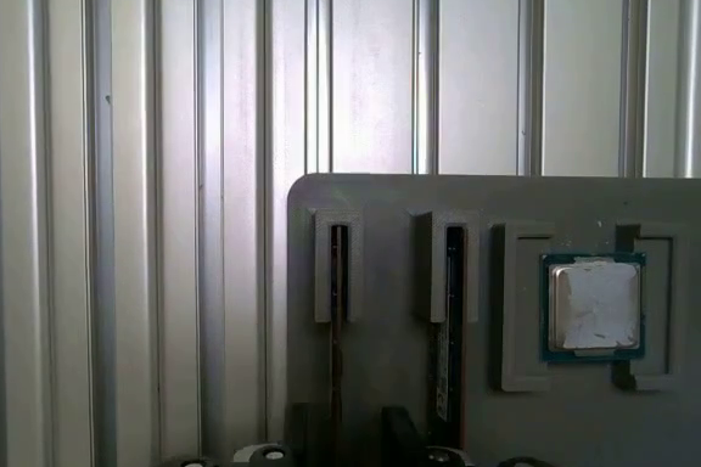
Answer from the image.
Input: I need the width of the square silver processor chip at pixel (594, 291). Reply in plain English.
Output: The breadth of the square silver processor chip at pixel (594, 291) is about 32 mm.
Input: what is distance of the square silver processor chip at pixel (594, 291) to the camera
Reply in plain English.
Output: The image puts the square silver processor chip at pixel (594, 291) at a depth of 160 mm.
